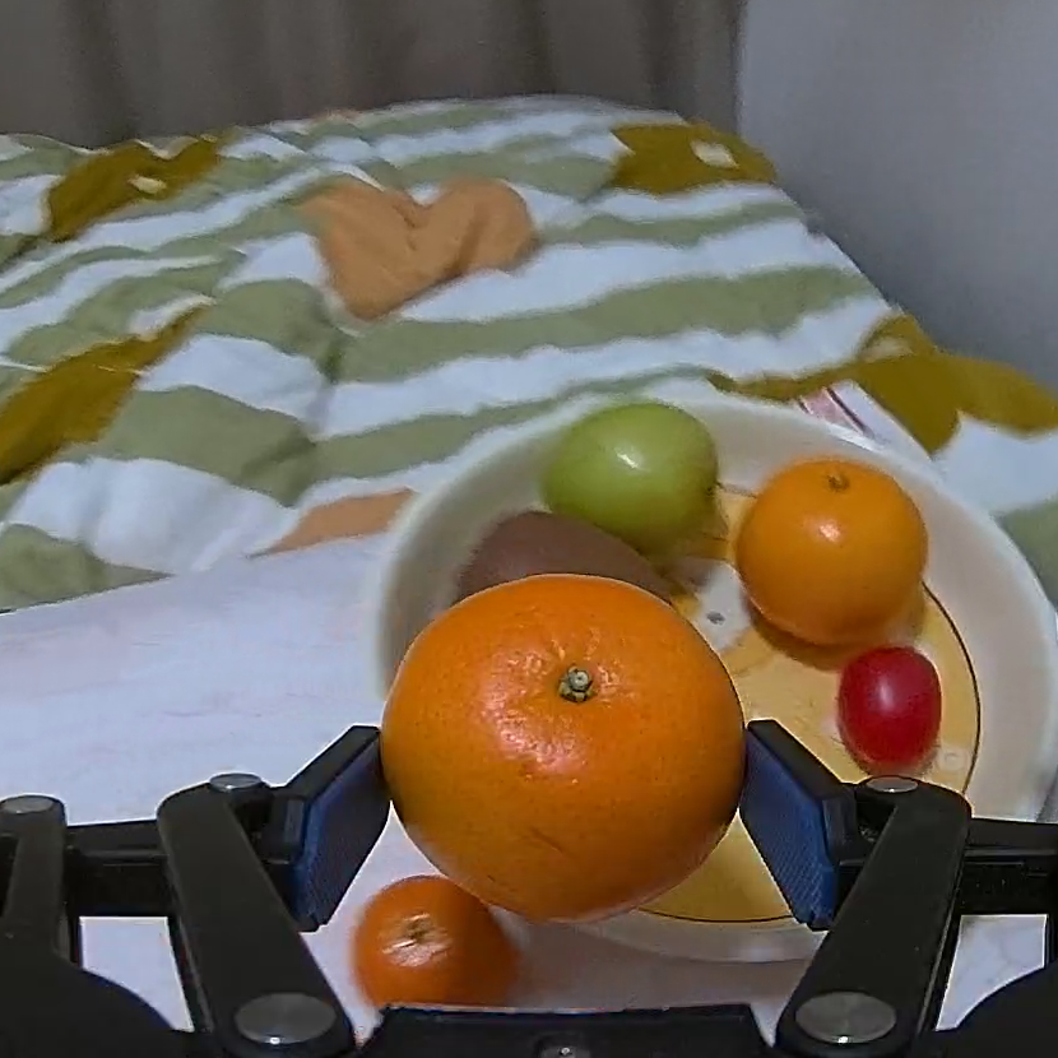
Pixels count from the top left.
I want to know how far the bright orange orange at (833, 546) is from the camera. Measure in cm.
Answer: Around 26.4 cm.
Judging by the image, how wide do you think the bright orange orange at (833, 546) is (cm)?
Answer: I'd say 5.6 cm.
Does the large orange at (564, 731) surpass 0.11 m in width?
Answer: Nope
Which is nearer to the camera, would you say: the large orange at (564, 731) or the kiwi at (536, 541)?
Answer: The large orange is nearer.
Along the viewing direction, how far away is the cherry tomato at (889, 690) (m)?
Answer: Estimated at 0.246 m.
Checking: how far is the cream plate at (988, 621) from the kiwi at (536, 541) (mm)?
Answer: Close to 143 mm.
